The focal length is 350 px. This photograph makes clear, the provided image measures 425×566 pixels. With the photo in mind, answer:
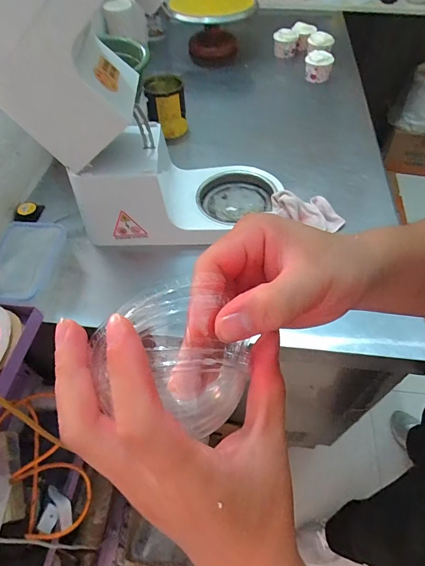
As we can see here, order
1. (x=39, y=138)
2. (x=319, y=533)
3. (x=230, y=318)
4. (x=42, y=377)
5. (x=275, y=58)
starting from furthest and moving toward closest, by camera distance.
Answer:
(x=275, y=58) > (x=319, y=533) > (x=42, y=377) > (x=39, y=138) > (x=230, y=318)

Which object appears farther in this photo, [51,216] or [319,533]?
[319,533]

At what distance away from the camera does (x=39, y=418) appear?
0.71 m

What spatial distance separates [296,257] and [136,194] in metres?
0.47

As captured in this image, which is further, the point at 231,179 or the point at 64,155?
the point at 231,179

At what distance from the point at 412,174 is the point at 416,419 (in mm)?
1513

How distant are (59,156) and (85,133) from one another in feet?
0.22

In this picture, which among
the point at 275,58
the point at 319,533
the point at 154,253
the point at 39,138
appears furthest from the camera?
the point at 275,58

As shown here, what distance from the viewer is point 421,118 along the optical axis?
6.490ft

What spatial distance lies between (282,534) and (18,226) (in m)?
0.62

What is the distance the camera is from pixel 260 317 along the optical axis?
156 mm

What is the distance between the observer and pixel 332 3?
161.1 centimetres

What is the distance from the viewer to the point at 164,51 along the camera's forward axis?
1.16m

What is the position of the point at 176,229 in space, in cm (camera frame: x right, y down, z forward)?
(-6.5, -9.8, 64.4)

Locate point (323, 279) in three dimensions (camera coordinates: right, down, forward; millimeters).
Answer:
(53, -2, 170)

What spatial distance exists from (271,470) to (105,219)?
1.819 feet

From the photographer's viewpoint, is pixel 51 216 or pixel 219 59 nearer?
pixel 51 216

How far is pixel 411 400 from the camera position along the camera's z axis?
118.9cm

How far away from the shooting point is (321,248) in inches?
7.27

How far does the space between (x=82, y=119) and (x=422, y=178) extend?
2171 millimetres

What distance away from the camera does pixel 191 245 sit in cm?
67.5

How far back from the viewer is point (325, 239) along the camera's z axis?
192 millimetres

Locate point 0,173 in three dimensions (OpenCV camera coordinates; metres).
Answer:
(-0.402, -0.208, 0.668)
